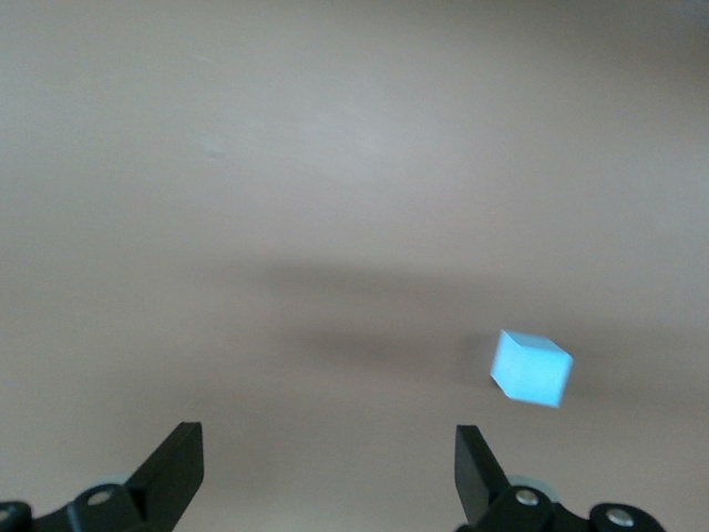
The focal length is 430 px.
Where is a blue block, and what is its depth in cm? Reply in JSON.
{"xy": [530, 366], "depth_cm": 47.2}
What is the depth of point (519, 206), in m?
0.502
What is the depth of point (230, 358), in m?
0.533
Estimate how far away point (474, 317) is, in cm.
52.7
